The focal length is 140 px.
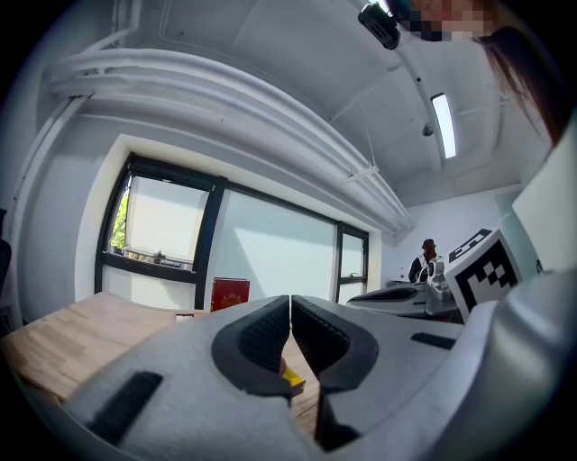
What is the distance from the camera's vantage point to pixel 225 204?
1216 mm

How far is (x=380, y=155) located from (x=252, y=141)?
2561 mm

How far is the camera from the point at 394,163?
2.306m

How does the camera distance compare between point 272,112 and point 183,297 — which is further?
point 183,297

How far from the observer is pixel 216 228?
1.147m

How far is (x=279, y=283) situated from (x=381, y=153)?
9.636ft

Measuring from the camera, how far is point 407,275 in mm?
2098

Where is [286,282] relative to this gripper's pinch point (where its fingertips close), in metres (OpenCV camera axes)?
(-0.035, 0.535, 1.339)

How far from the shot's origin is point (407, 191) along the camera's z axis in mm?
2633

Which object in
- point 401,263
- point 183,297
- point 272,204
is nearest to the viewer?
point 183,297

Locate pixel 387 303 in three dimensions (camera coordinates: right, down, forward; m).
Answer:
(0.110, 0.084, 0.122)

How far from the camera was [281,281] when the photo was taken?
56.04 inches

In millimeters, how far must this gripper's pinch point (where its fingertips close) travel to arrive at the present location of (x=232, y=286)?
580

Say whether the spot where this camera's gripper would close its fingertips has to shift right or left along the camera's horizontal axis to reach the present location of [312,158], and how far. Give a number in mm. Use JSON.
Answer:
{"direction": "right", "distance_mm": 192}

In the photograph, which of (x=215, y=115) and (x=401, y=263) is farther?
(x=401, y=263)

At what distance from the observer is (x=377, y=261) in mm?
2100

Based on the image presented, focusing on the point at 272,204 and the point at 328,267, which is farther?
the point at 328,267

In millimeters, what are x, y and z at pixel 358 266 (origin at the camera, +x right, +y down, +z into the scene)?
(1214, 658, 2178)

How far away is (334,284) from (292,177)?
1495 millimetres

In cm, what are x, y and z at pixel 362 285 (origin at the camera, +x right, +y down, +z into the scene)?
(133.6, 102.2, 217.4)

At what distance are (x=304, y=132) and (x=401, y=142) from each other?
2271 millimetres

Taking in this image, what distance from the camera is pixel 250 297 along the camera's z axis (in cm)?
122.5

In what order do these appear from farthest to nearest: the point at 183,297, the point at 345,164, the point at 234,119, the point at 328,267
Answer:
the point at 328,267 → the point at 345,164 → the point at 183,297 → the point at 234,119

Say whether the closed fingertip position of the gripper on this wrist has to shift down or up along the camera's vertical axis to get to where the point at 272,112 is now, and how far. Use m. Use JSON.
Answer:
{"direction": "up", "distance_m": 0.831}

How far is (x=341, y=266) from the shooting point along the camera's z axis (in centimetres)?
183.4

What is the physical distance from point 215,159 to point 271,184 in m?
0.505

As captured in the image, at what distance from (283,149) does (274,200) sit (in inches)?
21.24
